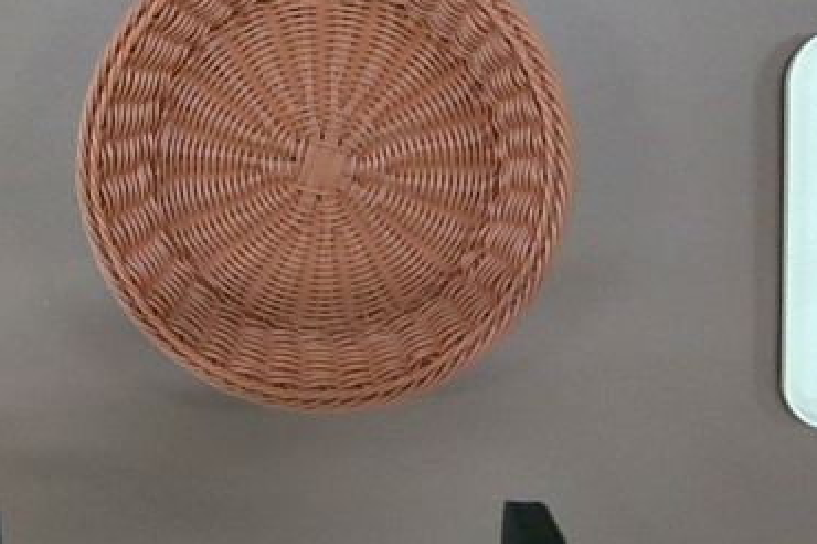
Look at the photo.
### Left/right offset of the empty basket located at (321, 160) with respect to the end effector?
1.4 centimetres right

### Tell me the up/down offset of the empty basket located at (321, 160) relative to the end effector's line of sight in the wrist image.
3.8 centimetres up

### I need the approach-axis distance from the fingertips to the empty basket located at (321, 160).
39.5 centimetres

